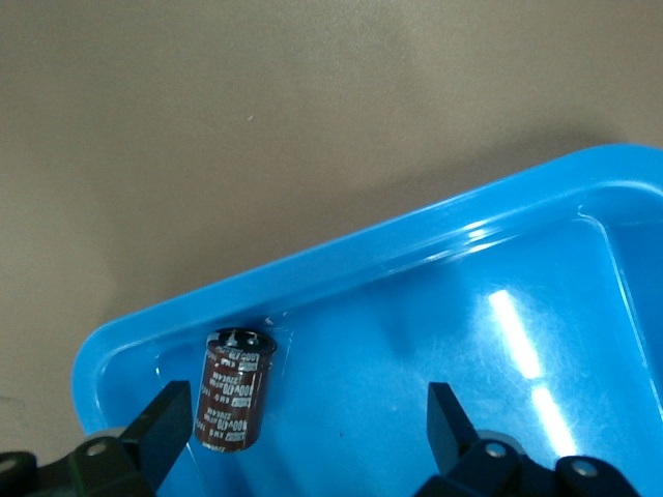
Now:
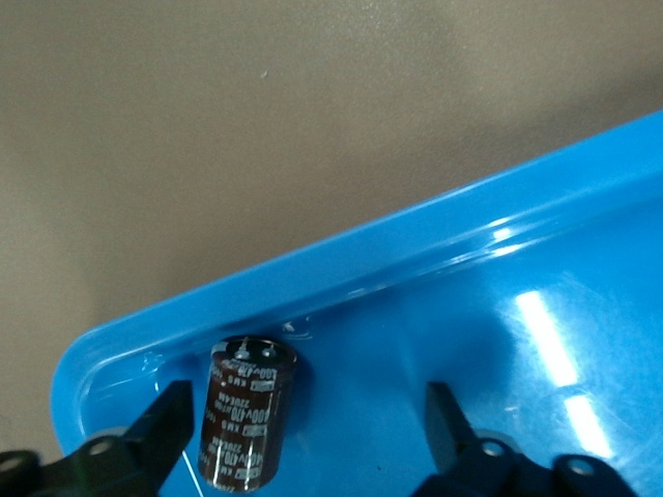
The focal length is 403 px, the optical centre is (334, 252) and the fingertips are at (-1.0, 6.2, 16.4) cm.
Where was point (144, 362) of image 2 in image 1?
[149, 350]
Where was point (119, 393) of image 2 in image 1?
[129, 376]
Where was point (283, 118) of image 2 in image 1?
[266, 153]
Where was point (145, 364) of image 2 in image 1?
[150, 352]
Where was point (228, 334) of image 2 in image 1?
[220, 327]
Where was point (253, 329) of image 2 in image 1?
[240, 323]
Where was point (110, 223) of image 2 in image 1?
[119, 233]
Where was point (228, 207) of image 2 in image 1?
[220, 223]
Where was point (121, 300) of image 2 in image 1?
[127, 299]
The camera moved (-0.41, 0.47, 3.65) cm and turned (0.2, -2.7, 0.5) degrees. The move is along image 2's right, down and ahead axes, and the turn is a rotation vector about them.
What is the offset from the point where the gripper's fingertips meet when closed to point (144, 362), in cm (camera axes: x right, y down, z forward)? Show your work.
Same point in image 1: (149, 350)
Lens distortion: small
Corrected for the turn = (149, 350) rotated by (-0.2, 2.7, -0.5) degrees = (172, 351)
Parallax in x = 172 - 144 = 28 px
Pixels from centre = 172 - 334 = -162 px
Depth = (focal length * move right - pixels from centre * move ahead) / parallax = (403 * (-0.41) - (-162) * 3.65) / 28 = (-165.23 - (-591.3)) / 28 = 426.07 / 28 = 15.2 cm
Right of the camera = (x - centre x) * depth / focal length = (144 - 334) * 15.2 / 403 = -7.2 cm
Down from the camera = (y - centre y) * depth / focal length = (362 - 252) * 15.2 / 403 = 4.1 cm
Offset = (right, down, depth) - fingertips = (-7.2, 4.1, 15.2) - (-1.0, 6.2, 16.4) = (-6.2, -2.1, -1.2) cm
Would closing now pinch that exact spot? no
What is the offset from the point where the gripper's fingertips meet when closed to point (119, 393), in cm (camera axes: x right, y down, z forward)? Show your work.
Same point in image 1: (129, 376)
Lens distortion: small
Corrected for the turn = (129, 376) rotated by (-0.2, 2.7, -0.5) degrees = (153, 376)
Parallax in x = 153 - 119 = 34 px
Pixels from centre = 153 - 334 = -181 px
Depth = (focal length * move right - pixels from centre * move ahead) / parallax = (403 * (-0.41) - (-181) * 3.65) / 34 = (-165.23 - (-660.65)) / 34 = 495.42 / 34 = 14.6 cm
Right of the camera = (x - centre x) * depth / focal length = (119 - 334) * 14.6 / 403 = -7.8 cm
Down from the camera = (y - centre y) * depth / focal length = (393 - 252) * 14.6 / 403 = 5.1 cm
Offset = (right, down, depth) - fingertips = (-7.8, 5.1, 14.6) - (-1.0, 6.2, 16.4) = (-6.8, -1.1, -1.8) cm
Would closing now pinch that exact spot? no
